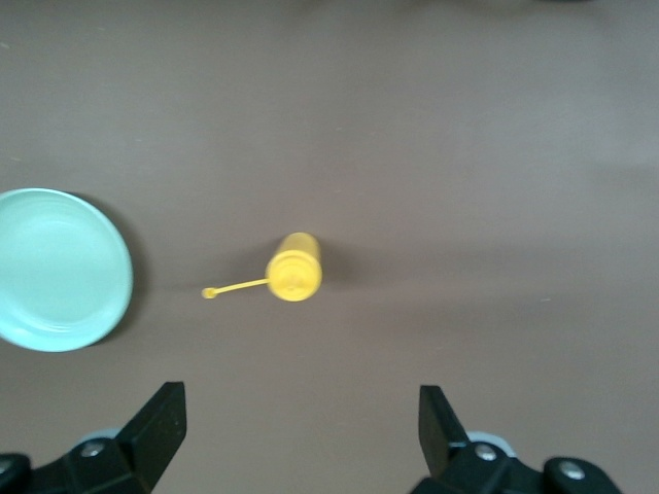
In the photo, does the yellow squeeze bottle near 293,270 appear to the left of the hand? Yes
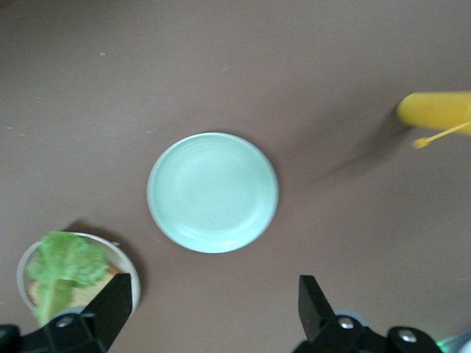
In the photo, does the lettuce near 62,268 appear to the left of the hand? Yes
